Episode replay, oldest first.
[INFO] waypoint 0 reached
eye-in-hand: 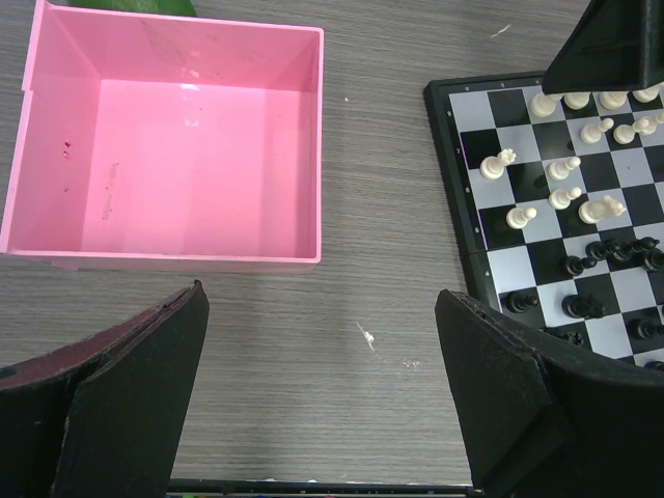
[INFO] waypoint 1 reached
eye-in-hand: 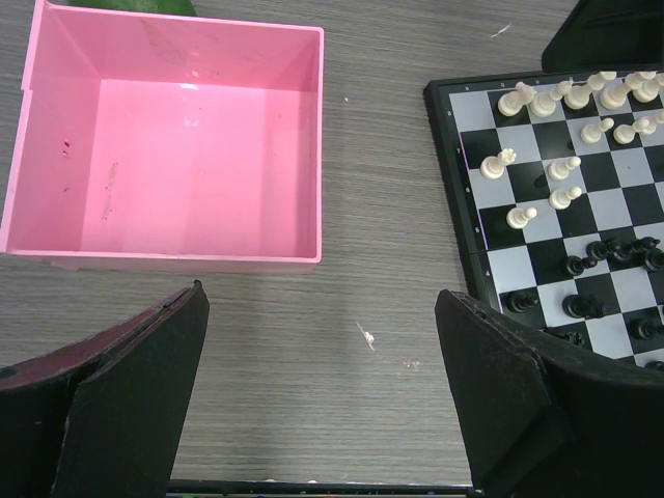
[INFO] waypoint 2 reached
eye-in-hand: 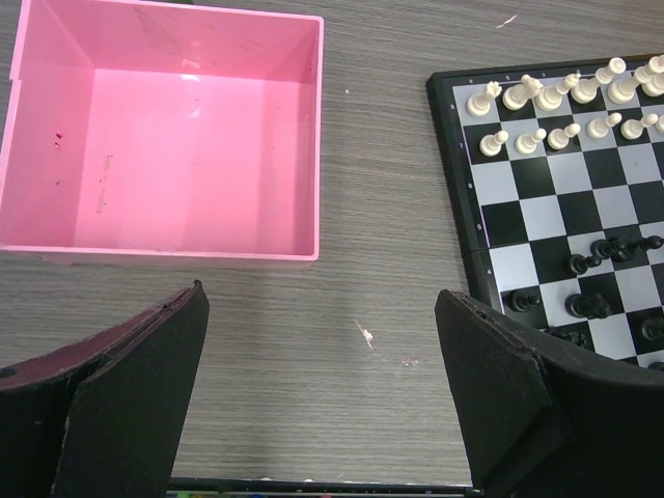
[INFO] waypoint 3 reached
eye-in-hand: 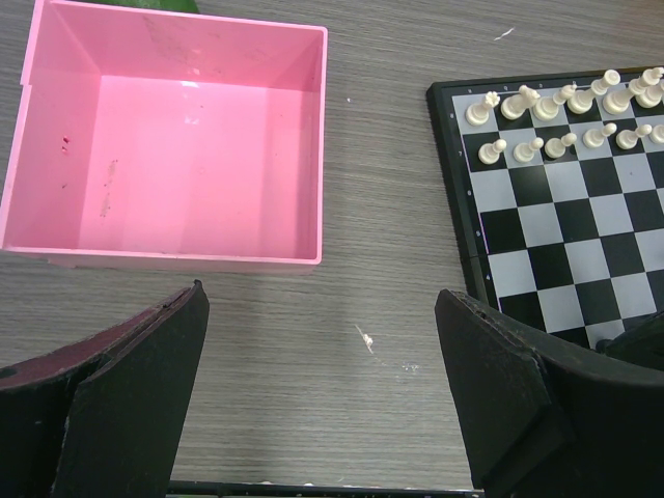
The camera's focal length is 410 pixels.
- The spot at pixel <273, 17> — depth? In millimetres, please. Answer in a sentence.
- The camera is separated from the spot at pixel <273, 17> by 327 mm.
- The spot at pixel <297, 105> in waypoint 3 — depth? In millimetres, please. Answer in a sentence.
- The spot at pixel <297, 105> in waypoint 3 lies at roughly 313 mm from the camera.
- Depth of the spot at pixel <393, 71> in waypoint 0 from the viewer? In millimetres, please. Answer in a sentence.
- The distance between the lens and the spot at pixel <393, 71> in waypoint 0 is 335 mm.
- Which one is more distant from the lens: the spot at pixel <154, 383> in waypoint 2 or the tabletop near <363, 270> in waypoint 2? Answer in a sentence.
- Out of the spot at pixel <154, 383> in waypoint 2 and the tabletop near <363, 270> in waypoint 2, the one further from the camera is the tabletop near <363, 270> in waypoint 2.
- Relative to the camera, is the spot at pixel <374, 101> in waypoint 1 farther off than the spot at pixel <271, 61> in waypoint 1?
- yes
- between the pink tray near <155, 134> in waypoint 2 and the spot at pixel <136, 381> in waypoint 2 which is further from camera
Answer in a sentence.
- Ranking the pink tray near <155, 134> in waypoint 2 and the spot at pixel <136, 381> in waypoint 2 by depth, the farther comes out as the pink tray near <155, 134> in waypoint 2.
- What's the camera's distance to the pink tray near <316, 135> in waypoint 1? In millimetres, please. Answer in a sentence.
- The depth of the pink tray near <316, 135> in waypoint 1 is 260 mm.
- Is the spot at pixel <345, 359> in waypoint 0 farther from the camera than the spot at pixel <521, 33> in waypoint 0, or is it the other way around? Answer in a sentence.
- Depth comparison of the spot at pixel <345, 359> in waypoint 0 and the spot at pixel <521, 33> in waypoint 0: the farther is the spot at pixel <521, 33> in waypoint 0.
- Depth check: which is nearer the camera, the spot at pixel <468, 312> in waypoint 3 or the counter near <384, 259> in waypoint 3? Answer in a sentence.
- In the comparison between the spot at pixel <468, 312> in waypoint 3 and the counter near <384, 259> in waypoint 3, the closer to the camera is the spot at pixel <468, 312> in waypoint 3.
